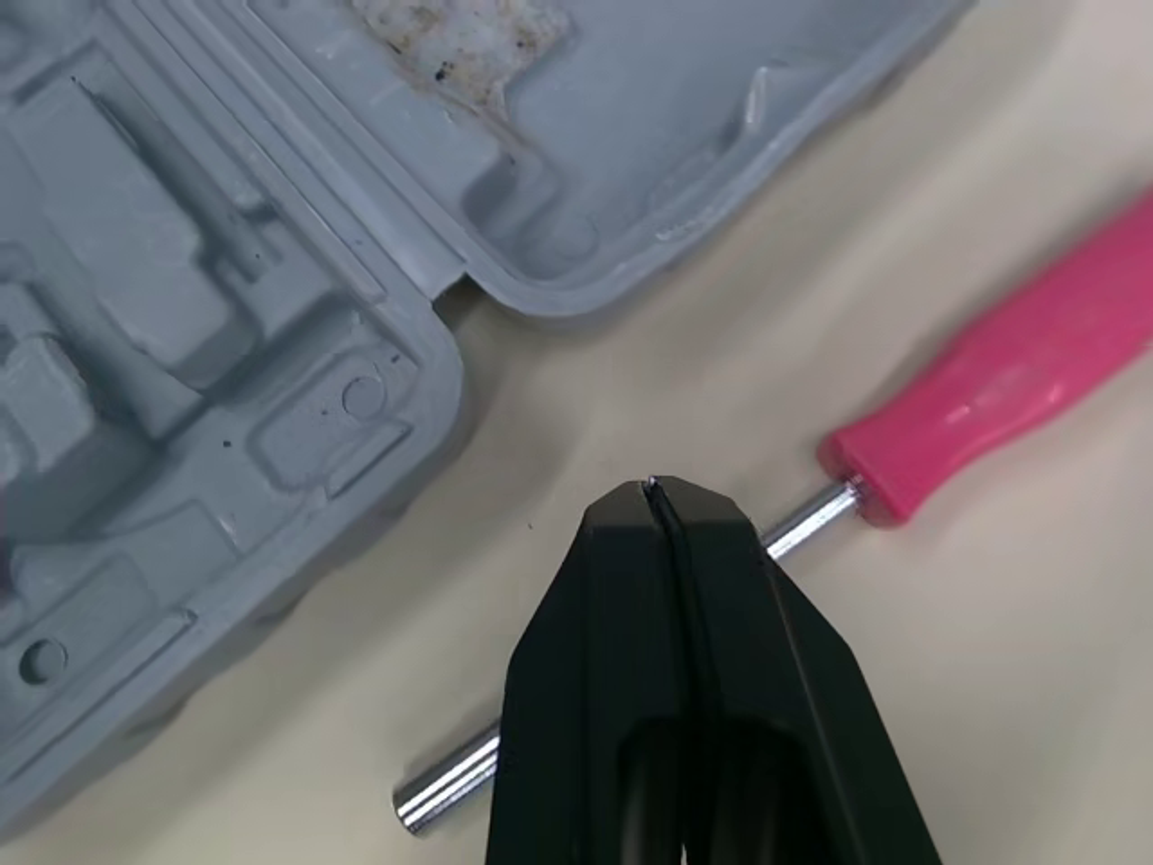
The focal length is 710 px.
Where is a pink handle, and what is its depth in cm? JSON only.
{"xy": [1034, 355], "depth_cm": 11.0}
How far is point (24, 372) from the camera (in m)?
0.115
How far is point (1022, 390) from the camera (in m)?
0.109
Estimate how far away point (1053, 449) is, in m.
0.128
